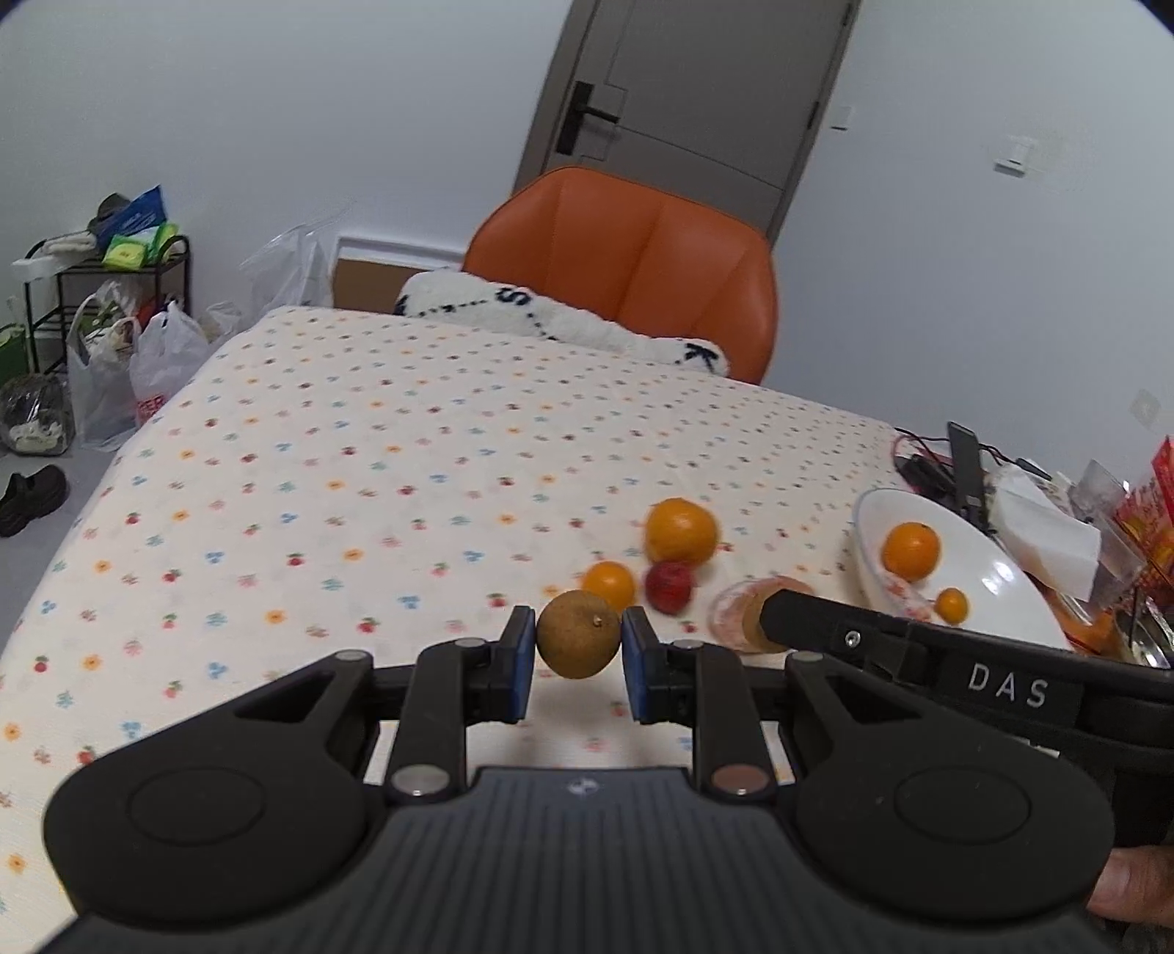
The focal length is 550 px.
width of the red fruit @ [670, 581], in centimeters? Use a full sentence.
Side to side, the width of the red fruit @ [670, 581] is about 2.2 cm.
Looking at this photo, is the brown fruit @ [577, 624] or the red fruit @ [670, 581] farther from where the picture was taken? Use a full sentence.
Seen from the camera, of the brown fruit @ [577, 624] and the red fruit @ [670, 581] the further one is the red fruit.
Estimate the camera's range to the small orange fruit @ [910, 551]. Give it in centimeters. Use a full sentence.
The camera sees the small orange fruit @ [910, 551] at a depth of 30.5 cm.
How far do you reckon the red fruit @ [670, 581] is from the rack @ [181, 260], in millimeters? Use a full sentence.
The direct distance between the red fruit @ [670, 581] and the rack @ [181, 260] works out to 1734 mm.
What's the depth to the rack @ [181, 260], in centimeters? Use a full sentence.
Looking through the camera, the rack @ [181, 260] is about 120.3 cm away.
